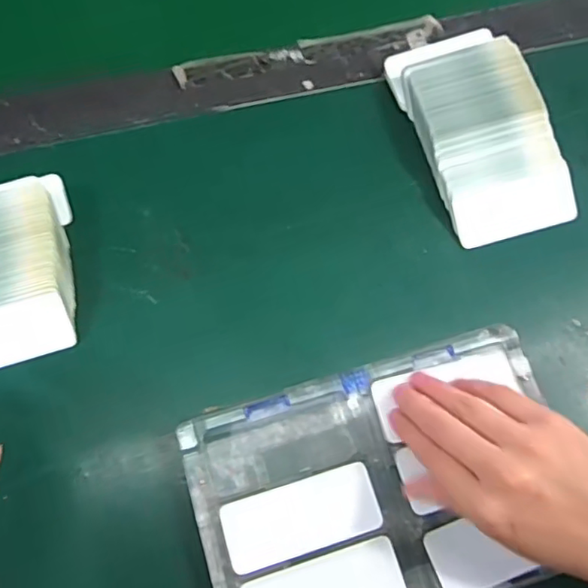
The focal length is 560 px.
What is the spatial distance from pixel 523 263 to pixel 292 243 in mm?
151

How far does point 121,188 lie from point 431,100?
0.702ft

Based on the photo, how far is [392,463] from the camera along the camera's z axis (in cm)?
31.3

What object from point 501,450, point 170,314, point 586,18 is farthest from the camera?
point 586,18

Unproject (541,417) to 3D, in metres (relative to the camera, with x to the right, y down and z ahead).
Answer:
(0.117, 0.058, 0.266)

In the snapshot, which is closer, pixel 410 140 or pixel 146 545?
pixel 146 545

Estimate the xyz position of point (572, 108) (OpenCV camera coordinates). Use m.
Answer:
(0.202, -0.134, 0.413)

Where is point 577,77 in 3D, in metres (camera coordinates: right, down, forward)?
(0.209, -0.160, 0.422)

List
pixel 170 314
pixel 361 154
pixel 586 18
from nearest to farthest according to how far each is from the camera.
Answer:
pixel 170 314 → pixel 361 154 → pixel 586 18

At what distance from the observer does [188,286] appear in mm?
356

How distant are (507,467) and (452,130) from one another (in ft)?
0.738

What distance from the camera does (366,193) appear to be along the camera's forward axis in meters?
0.381

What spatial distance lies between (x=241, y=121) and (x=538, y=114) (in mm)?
201

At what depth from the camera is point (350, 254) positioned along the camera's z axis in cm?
36.6

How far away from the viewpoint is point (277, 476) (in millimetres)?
315

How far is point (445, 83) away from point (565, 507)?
0.906 ft

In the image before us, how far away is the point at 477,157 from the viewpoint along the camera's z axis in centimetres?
37.2

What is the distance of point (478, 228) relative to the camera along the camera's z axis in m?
0.369

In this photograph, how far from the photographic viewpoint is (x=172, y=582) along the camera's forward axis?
1.021 ft

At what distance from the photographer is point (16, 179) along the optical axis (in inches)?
14.46

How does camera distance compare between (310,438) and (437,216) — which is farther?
(437,216)

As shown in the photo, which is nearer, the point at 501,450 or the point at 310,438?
the point at 501,450

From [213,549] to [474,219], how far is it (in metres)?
0.255
